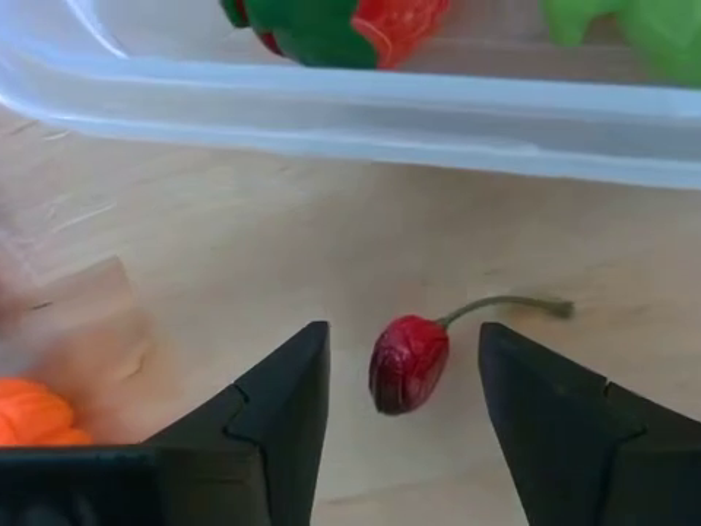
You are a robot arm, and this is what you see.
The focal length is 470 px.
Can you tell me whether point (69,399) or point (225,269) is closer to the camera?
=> point (225,269)
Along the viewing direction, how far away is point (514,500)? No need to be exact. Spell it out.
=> thirteen centimetres
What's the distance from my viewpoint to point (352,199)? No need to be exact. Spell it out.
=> twelve centimetres
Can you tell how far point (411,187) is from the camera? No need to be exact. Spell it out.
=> eleven centimetres
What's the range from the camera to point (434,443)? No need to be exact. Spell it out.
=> thirteen centimetres
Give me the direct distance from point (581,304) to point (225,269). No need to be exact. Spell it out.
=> nine centimetres
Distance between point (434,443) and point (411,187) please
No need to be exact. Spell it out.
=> seven centimetres
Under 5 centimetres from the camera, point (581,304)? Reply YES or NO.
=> NO
